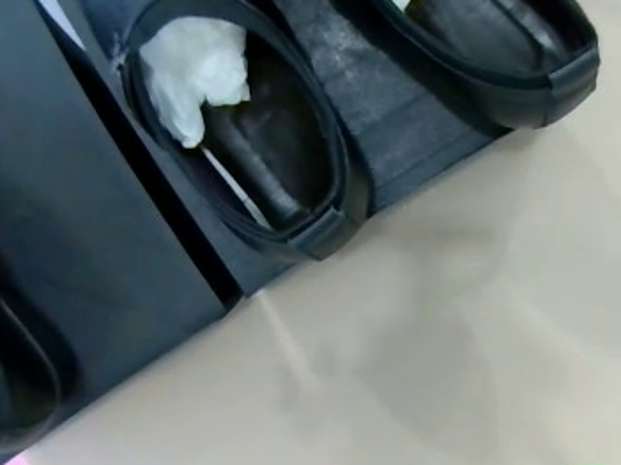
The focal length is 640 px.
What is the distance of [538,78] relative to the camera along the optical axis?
0.820 ft

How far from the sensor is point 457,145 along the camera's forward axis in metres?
0.34

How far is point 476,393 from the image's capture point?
0.38 metres

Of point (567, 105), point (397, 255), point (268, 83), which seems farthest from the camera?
point (397, 255)

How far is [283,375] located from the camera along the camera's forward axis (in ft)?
1.36

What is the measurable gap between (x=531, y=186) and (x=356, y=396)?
17.5cm

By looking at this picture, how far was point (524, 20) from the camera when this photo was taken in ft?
0.92

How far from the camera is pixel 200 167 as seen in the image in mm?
304

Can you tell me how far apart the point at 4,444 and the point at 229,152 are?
7.98 inches

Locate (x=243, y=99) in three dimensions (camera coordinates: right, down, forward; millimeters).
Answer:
(-34, -67, 317)

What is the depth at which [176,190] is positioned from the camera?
35.2cm

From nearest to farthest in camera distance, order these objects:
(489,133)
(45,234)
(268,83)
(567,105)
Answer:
(567,105), (268,83), (489,133), (45,234)

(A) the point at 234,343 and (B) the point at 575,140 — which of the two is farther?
(A) the point at 234,343

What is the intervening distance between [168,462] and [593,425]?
0.29m

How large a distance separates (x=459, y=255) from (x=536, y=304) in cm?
5.8

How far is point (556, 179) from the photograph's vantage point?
0.39m

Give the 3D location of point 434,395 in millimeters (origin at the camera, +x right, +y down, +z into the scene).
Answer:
(78, 102, 390)

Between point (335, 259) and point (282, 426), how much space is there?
4.59 inches

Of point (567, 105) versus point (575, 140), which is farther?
point (575, 140)

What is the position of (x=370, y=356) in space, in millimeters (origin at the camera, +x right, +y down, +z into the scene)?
(38, 79, 402)

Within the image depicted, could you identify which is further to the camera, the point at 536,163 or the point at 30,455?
the point at 30,455

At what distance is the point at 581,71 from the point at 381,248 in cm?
18.5

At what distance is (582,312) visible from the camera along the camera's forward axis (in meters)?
0.37
